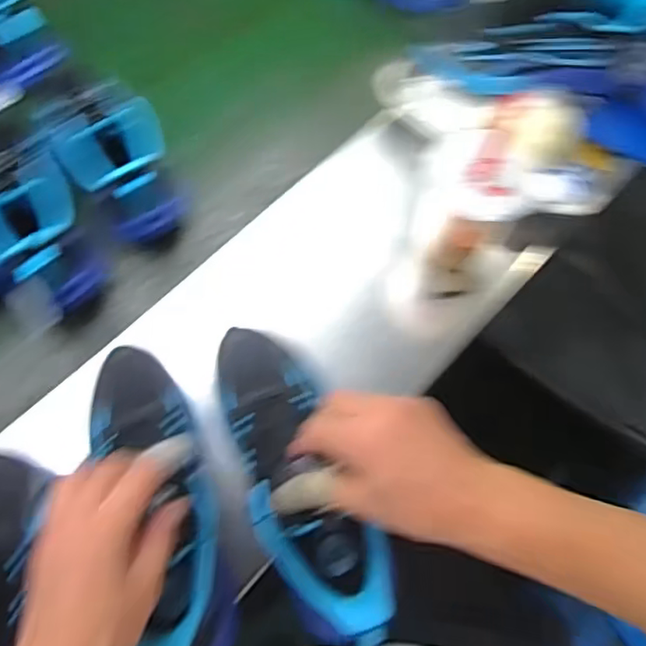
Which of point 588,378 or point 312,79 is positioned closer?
point 312,79

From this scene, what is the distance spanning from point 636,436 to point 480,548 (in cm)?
88.0

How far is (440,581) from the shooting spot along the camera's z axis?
2.024 feet

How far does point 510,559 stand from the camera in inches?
13.09

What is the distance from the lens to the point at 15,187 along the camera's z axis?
1.710 feet

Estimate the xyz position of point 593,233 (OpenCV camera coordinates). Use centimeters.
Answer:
(44.6, -14.9, 95.2)

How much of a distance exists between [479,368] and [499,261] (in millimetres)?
548

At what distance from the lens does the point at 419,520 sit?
1.145ft

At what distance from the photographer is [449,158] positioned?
25.91 inches

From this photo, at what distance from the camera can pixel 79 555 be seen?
0.327 metres

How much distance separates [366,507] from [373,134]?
46.0 centimetres

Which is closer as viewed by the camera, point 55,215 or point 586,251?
point 55,215

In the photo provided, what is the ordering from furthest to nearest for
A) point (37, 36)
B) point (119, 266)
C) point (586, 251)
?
point (586, 251) > point (37, 36) > point (119, 266)

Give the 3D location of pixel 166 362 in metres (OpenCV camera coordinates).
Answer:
(-0.145, 0.033, 0.562)

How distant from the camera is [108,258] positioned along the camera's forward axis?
1.913ft

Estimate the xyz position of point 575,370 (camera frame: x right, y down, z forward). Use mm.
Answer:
(444, 80, 1048)

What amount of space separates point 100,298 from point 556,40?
1.732ft

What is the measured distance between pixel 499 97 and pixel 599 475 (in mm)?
864

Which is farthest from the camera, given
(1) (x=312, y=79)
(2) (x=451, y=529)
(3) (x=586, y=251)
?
(3) (x=586, y=251)

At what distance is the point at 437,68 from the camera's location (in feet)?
2.073

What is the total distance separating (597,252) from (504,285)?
0.459 meters

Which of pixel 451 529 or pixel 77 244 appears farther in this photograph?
pixel 77 244

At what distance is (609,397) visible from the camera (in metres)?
1.070
